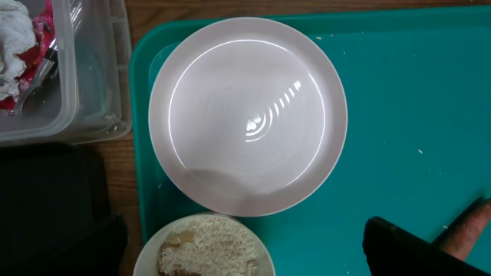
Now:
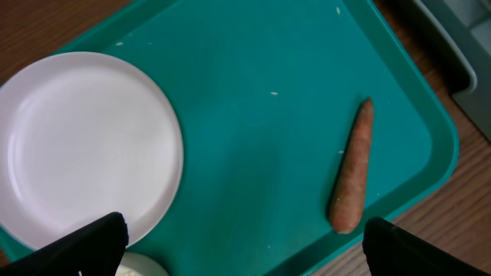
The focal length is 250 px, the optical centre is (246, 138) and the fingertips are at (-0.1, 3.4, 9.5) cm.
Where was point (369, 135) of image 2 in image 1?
[483, 228]
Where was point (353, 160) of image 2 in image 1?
[460, 241]
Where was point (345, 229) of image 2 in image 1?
out of view
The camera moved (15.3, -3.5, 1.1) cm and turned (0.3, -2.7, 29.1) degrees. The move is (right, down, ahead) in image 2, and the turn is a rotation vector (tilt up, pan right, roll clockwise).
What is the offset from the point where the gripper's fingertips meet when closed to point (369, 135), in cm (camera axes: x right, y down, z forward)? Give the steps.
Same point in image 1: (483, 228)
Lens distortion: small
With the camera's turn undone = (483, 228) rotated by (-0.3, 2.7, -29.1) degrees = (522, 98)
Disparity in x = 522 − 369 = 153 px
Pixels from centre = 522 − 246 = 276 px
Depth = (focal length × move right − pixels from centre × move ahead) ÷ disparity = (250 × 15.3 − 276 × 1.1) ÷ 153 = (3825 − 303.6) ÷ 153 = 3521.4 ÷ 153 = 23.0 cm
Right of the camera = (x − centre x) × depth ÷ focal length = (369 − 246) × 23.0 ÷ 250 = 11.3 cm
Down from the camera = (y − centre y) × depth ÷ focal length = (135 − 138) × 23.0 ÷ 250 = -0.3 cm
From the fingertips = (right, down, depth) − fingertips = (11.3, -0.3, 23.0) − (-0.1, 3.4, 9.5) = (11.4, -3.7, 13.5) cm
Between the fingers? no
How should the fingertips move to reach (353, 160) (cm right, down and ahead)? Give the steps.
Same point in image 1: (460, 241)
Lens distortion: small
With the camera's turn undone = (460, 241) rotated by (-0.3, 2.7, -29.1) degrees = (506, 122)
Disparity in x = 506 − 353 = 153 px
Pixels from centre = 506 − 246 = 260 px
Depth = (focal length × move right − pixels from centre × move ahead) ÷ disparity = (250 × 15.3 − 260 × 1.1) ÷ 153 = (3825 − 286) ÷ 153 = 3539 ÷ 153 = 23.1 cm
Right of the camera = (x − centre x) × depth ÷ focal length = (353 − 246) × 23.1 ÷ 250 = 9.9 cm
Down from the camera = (y − centre y) × depth ÷ focal length = (160 − 138) × 23.1 ÷ 250 = 2.0 cm
From the fingertips = (right, down, depth) − fingertips = (9.9, 2.0, 23.1) − (-0.1, 3.4, 9.5) = (10.0, -1.4, 13.6) cm
Between the fingers? no
